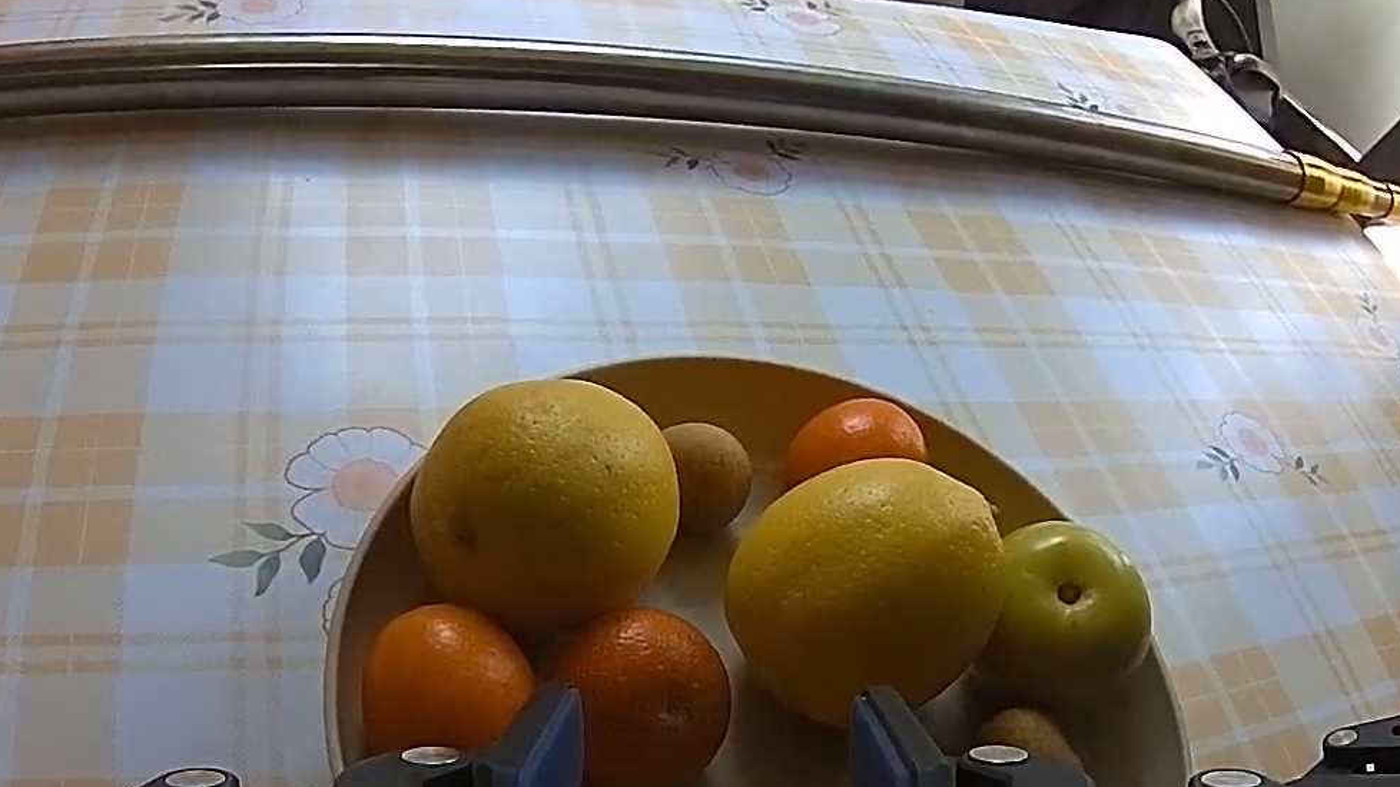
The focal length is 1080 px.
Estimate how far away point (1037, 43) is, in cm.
57.0
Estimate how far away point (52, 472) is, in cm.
22.2
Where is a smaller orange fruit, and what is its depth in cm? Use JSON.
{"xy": [861, 427], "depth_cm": 25.8}
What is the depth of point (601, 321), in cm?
30.7
